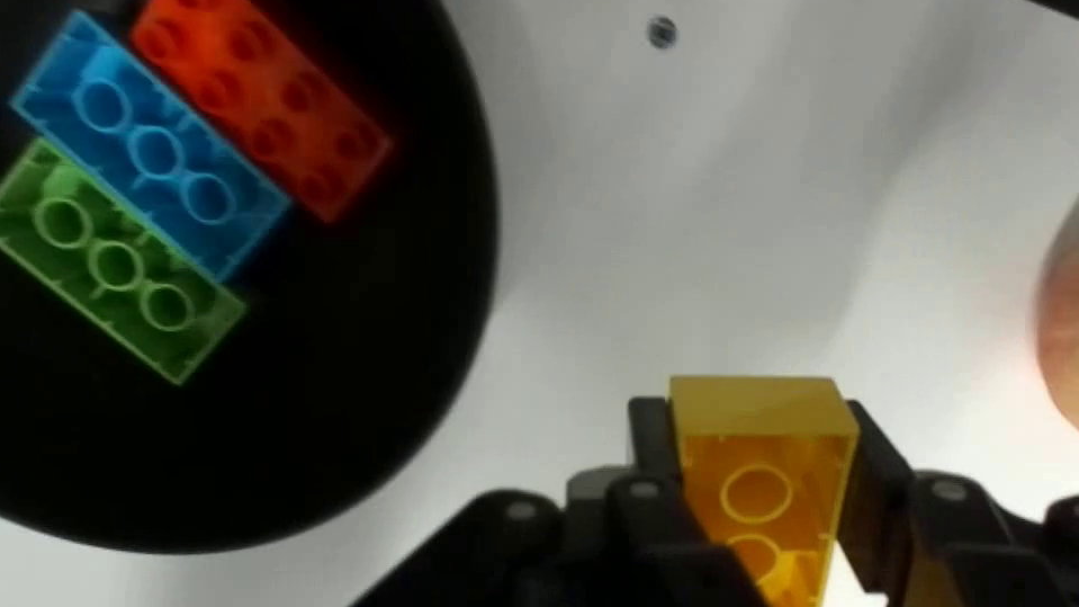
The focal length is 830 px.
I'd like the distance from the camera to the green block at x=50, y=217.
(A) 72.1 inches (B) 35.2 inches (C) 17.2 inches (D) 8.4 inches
D
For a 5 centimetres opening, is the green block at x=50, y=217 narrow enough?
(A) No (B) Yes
B
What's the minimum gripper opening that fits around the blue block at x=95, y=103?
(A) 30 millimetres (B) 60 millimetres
A
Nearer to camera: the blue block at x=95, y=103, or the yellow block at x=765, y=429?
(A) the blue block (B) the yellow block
B
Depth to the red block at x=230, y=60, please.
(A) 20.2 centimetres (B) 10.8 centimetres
A
